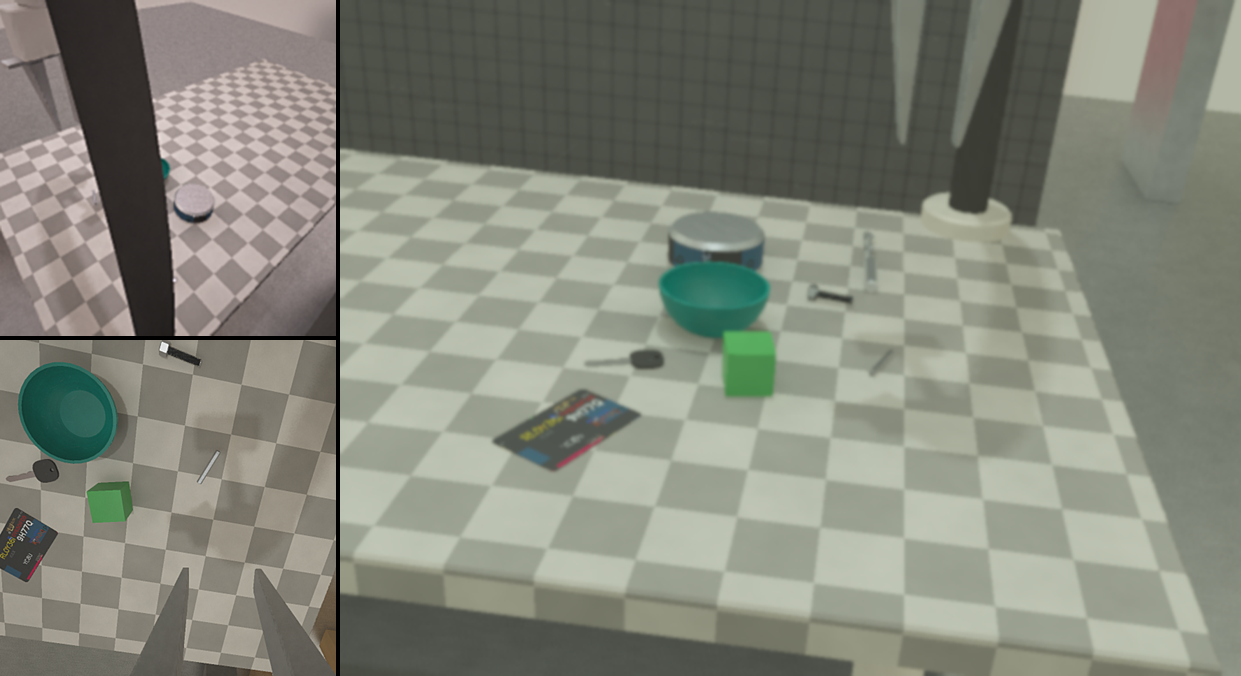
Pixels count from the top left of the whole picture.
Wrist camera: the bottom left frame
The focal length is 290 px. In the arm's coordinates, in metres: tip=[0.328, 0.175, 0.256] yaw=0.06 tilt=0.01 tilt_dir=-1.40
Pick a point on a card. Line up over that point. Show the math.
Card: at (21, 545)
Going straight down, the gripper lands at: (213, 485)
Gap right in the image ≈ -0.225 m
Gap up in the image ≈ -0.079 m
Image right, in the arm's axes = (cos(yaw), sin(yaw)) = (cos(0.06), sin(0.06)) = (0.998, 0.060)
Image up, in the arm's axes = (-sin(yaw), cos(yaw)) = (-0.060, 0.998)
Move = gap right × image right + gap up × image up = -0.225 × (0.998, 0.060) + (-0.079) × (-0.060, 0.998) = (-0.220, -0.092) m
Target = tip + move = (0.328, 0.175) + (-0.220, -0.092) = (0.108, 0.083) m
Length of the move = √((-0.220)² + (-0.092)²) = 0.238 m
Lined up before the move (within 0.02 m)? 0.238 ≥ 0.02, so no
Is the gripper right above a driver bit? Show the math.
Driver bit: at (208, 467)
Going straight down, the gripper lands at: (213, 485)
Gap right in the image ≈ -0.005 m
Gap up in the image ≈ 0.022 m
Image right, in the arm's axes = (cos(yaw), sin(yaw)) = (cos(0.06), sin(0.06)) = (0.998, 0.060)
Image up, in the arm's axes = (-sin(yaw), cos(yaw)) = (-0.060, 0.998)
Move = gap right × image right + gap up × image up = -0.005 × (0.998, 0.060) + 0.022 × (-0.060, 0.998) = (-0.006, 0.022) m
Target = tip + move = (0.328, 0.175) + (-0.006, 0.022) = (0.322, 0.197) m
Length of the move = √((-0.006)² + 0.022²) = 0.023 m
Lined up (within 0.02 m)? 0.023 ≥ 0.02, so no
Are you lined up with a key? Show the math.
Key: at (39, 472)
Going straight down, the gripper lands at: (213, 485)
Gap right in the image ≈ -0.188 m
Gap up in the image ≈ 0.011 m
Image right, in the arm's axes = (cos(yaw), sin(yaw)) = (cos(0.06), sin(0.06)) = (0.998, 0.060)
Image up, in the arm's axes = (-sin(yaw), cos(yaw)) = (-0.060, 0.998)
Move = gap right × image right + gap up × image up = -0.188 × (0.998, 0.060) + 0.011 × (-0.060, 0.998) = (-0.188, 0.000) m
Target = tip + move = (0.328, 0.175) + (-0.188, 0.000) = (0.140, 0.175) m
Length of the move = √((-0.188)² + 0.000²) = 0.188 m
Lined up (within 0.02 m)? 0.188 ≥ 0.02, so no
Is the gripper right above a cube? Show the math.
Cube: at (110, 501)
Going straight down, the gripper lands at: (213, 485)
Gap right in the image ≈ -0.104 m
Gap up in the image ≈ -0.010 m
Image right, in the arm's axes = (cos(yaw), sin(yaw)) = (cos(0.06), sin(0.06)) = (0.998, 0.060)
Image up, in the arm's axes = (-sin(yaw), cos(yaw)) = (-0.060, 0.998)
Move = gap right × image right + gap up × image up = -0.104 × (0.998, 0.060) + (-0.010) × (-0.060, 0.998) = (-0.103, -0.016) m
Target = tip + move = (0.328, 0.175) + (-0.103, -0.016) = (0.225, 0.159) m
Length of the move = √((-0.103)² + (-0.016)²) = 0.104 m
Lined up (within 0.02 m)? 0.104 ≥ 0.02, so no
